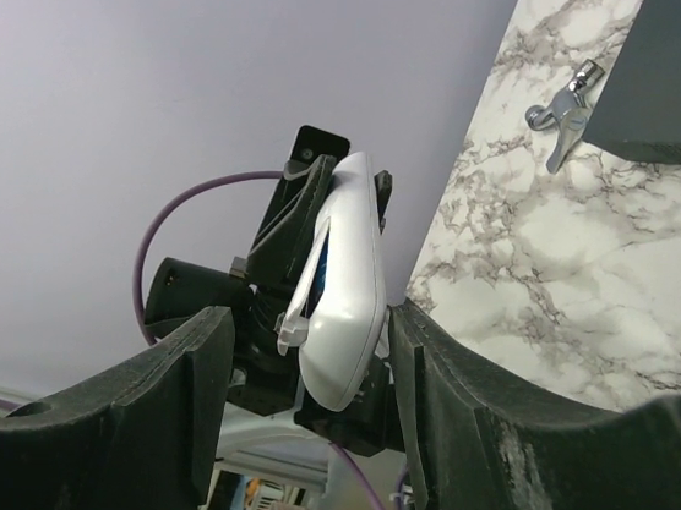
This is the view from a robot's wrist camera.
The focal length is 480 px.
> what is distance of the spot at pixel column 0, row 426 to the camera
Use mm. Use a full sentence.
The estimated depth of the spot at pixel column 0, row 426 from the camera is 53 millimeters.
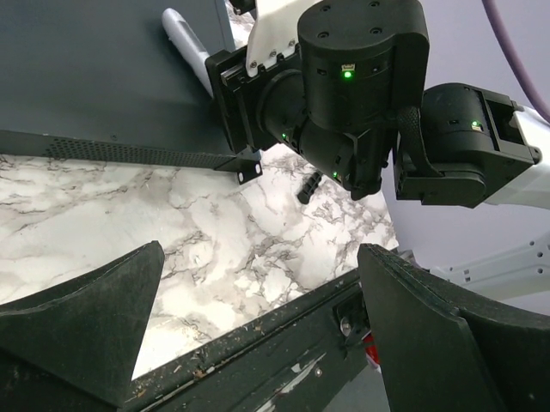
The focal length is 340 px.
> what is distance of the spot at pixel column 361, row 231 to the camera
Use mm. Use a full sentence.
The estimated depth of the spot at pixel column 361, row 231 from the camera is 684 millimeters.
